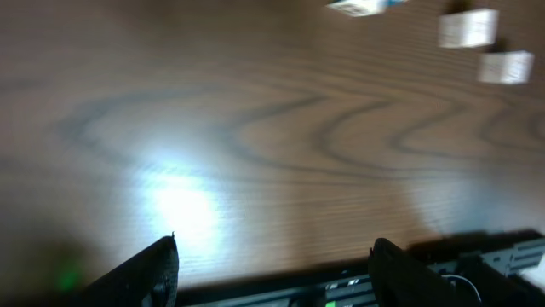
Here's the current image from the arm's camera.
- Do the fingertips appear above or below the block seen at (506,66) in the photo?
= below
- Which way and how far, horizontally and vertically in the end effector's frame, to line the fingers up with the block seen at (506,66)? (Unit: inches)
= 9.6 to the right / 1.1 up
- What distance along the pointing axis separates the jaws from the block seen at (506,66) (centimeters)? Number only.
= 23.0
